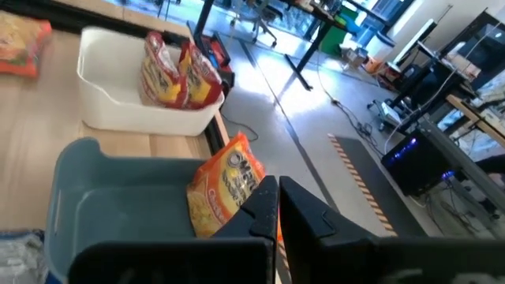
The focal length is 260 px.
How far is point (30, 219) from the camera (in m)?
0.25
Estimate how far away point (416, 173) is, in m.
2.39
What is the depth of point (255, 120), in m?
2.11
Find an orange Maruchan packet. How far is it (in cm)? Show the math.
Location: (229, 177)
Opposite edges: (190, 217), (252, 155)
Span in the image = sqrt((252 - 190)^2 + (217 - 155)^2) = 88 px
Actual span ≈ 10.7 cm
Depth = focal length * actual span / span in the image = 260 * 10.7 / 88 = 31.6 cm
